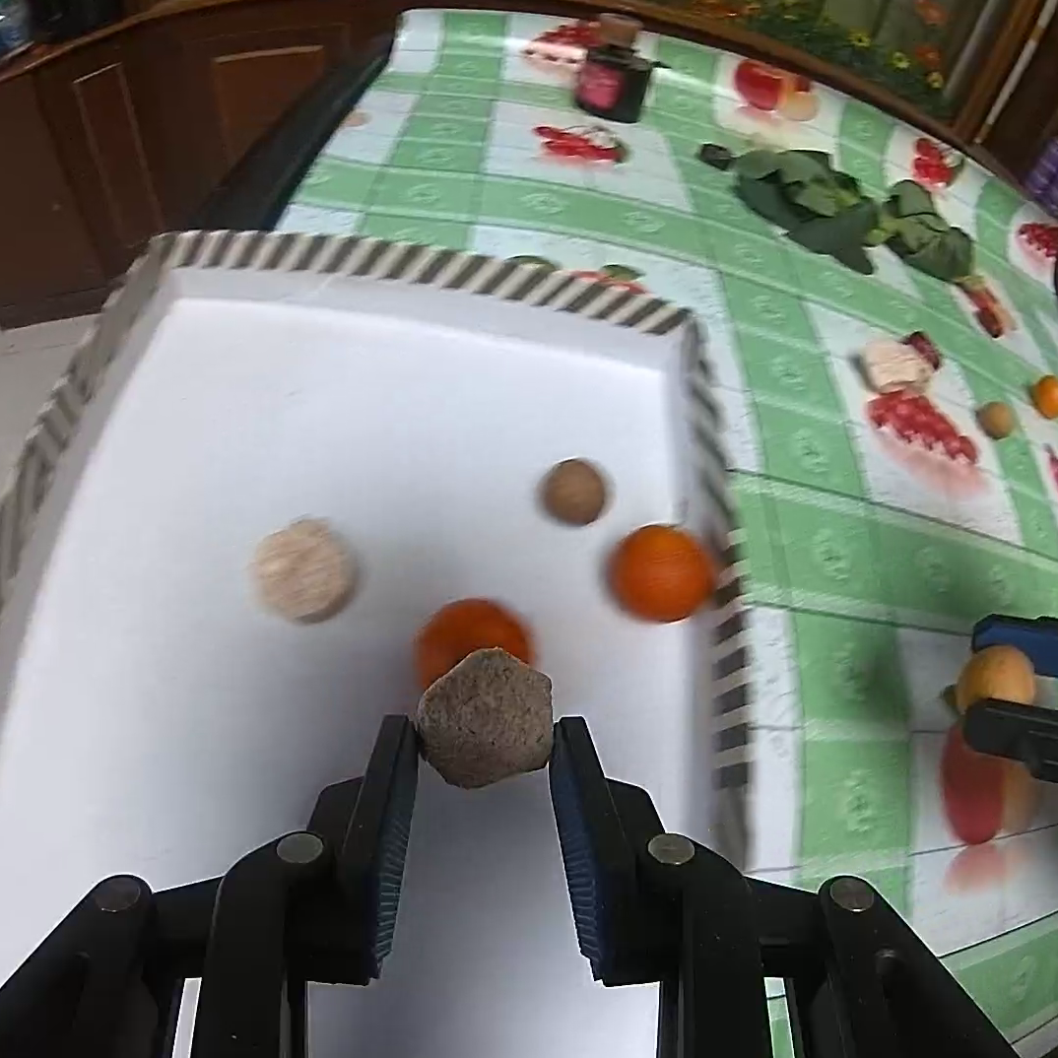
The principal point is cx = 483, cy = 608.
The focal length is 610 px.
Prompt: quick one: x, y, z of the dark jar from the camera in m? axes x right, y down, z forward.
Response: (0.101, -0.386, 0.335)

